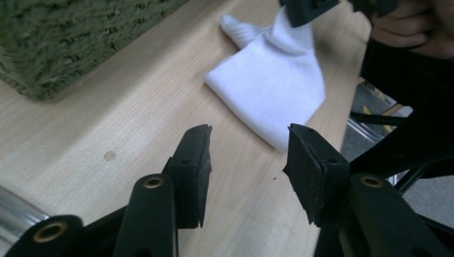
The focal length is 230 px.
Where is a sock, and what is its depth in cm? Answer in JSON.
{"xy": [267, 81], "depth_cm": 19.8}
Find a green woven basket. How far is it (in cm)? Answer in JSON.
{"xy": [62, 34], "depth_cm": 11.6}
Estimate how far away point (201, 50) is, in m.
0.200
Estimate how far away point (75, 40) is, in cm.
12.7
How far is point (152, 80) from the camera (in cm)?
16.9
